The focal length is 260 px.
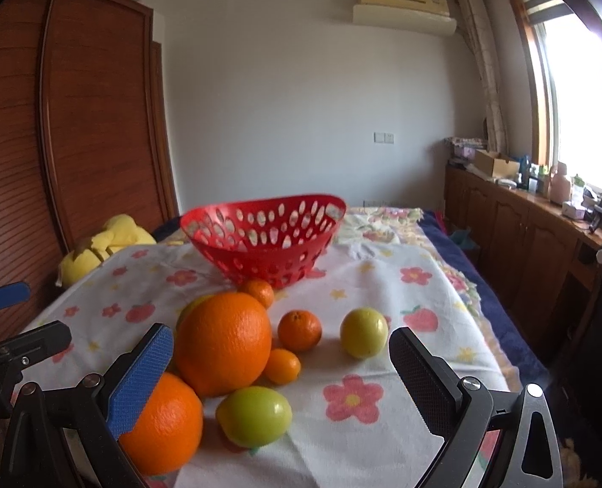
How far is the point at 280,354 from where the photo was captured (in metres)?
0.212

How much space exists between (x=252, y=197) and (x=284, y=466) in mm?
2248

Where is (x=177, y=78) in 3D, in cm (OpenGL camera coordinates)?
(-108.9, 152.6, -183.7)

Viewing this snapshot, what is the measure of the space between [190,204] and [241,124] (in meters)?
0.912

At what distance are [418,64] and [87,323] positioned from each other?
246.4 centimetres

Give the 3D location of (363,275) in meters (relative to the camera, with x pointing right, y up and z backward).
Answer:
(0.094, -0.047, -0.384)

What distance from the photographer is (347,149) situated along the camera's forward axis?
2.014 meters

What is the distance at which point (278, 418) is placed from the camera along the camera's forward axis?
5.89 inches

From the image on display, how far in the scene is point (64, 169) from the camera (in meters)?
0.627

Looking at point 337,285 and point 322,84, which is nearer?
point 337,285

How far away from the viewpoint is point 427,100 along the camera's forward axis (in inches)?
68.56

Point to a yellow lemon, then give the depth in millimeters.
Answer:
[363, 332], 227 millimeters

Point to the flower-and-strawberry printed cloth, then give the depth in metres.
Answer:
(373, 444), 0.153 metres

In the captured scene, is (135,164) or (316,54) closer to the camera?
(135,164)

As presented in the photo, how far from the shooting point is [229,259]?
11.45 inches

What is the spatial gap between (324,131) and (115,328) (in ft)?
6.663

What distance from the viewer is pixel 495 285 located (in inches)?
49.86

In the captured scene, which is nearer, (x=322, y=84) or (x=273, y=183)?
(x=322, y=84)

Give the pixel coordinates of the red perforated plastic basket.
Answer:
[265,243]

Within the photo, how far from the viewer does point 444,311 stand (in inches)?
11.54
